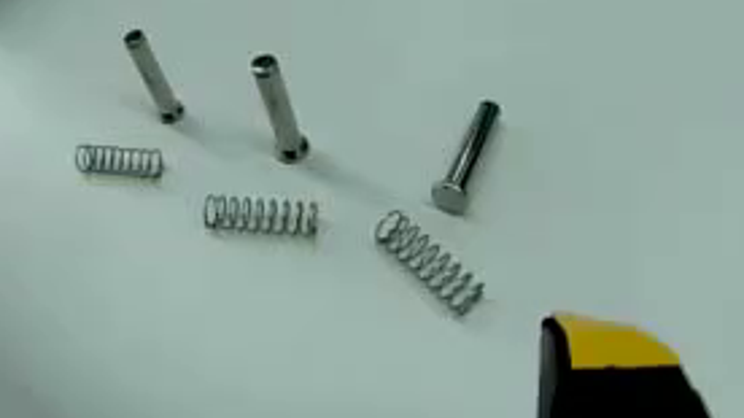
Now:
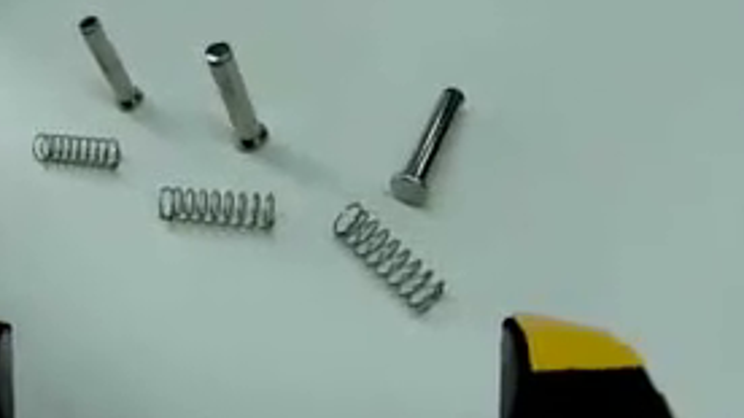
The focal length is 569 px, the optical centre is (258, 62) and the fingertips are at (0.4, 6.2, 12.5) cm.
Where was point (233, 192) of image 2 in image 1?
[277, 200]
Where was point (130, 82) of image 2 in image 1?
[173, 95]
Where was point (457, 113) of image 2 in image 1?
[493, 124]
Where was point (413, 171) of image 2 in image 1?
[454, 180]
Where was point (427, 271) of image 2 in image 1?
[466, 273]
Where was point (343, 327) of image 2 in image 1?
[385, 330]
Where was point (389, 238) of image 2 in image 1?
[429, 243]
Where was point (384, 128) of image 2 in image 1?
[421, 138]
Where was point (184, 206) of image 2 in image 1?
[228, 214]
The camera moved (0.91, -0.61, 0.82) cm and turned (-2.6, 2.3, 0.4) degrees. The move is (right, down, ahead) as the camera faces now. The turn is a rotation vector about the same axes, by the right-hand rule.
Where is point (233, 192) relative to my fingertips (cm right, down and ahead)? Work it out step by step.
Same point in image 1: (277, 200)
Lens distortion: small
Corrected for the turn = (277, 200) rotated by (2.6, -2.3, -0.4) degrees = (255, 173)
Parallax in x = 255 − 233 = 22 px
Pixels from centre = 255 − 258 = -3 px
Depth = (focal length × move right − pixels from centre × move ahead) ÷ parallax = (569 × 0.91 − (-3) × 0.82) ÷ 22 = (517.79 − (-2.46)) ÷ 22 = 520.25 ÷ 22 = 23.6 cm
Right of the camera = (x − centre x) × depth ÷ focal length = (233 − 258) × 23.6 ÷ 569 = -1.0 cm
Down from the camera = (y − centre y) × depth ÷ focal length = (192 − 62) × 23.6 ÷ 569 = 5.4 cm
Offset = (right, down, depth) − fingertips = (-1.0, 5.4, 23.6) − (0.4, 6.2, 12.5) = (-1.4, -0.8, 11.1) cm
If I closed now, would that point be between the fingertips? no
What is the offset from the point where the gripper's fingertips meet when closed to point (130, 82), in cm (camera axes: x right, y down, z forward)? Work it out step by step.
Same point in image 1: (173, 95)
Lens distortion: small
Corrected for the turn = (173, 95) rotated by (2.6, -2.3, -0.4) degrees = (150, 70)
Parallax in x = 150 − 130 = 20 px
Pixels from centre = 150 − 258 = -108 px
Depth = (focal length × move right − pixels from centre × move ahead) ÷ parallax = (569 × 0.91 − (-108) × 0.82) ÷ 20 = (517.79 − (-88.56)) ÷ 20 = 606.35 ÷ 20 = 30.3 cm
Right of the camera ≈ -7.0 cm
Down from the camera ≈ 1.1 cm
Offset = (right, down, depth) − fingertips = (-7.0, 1.1, 30.3) − (0.4, 6.2, 12.5) = (-7.4, -5.1, 17.8) cm
If I closed now, would that point be between the fingertips? no
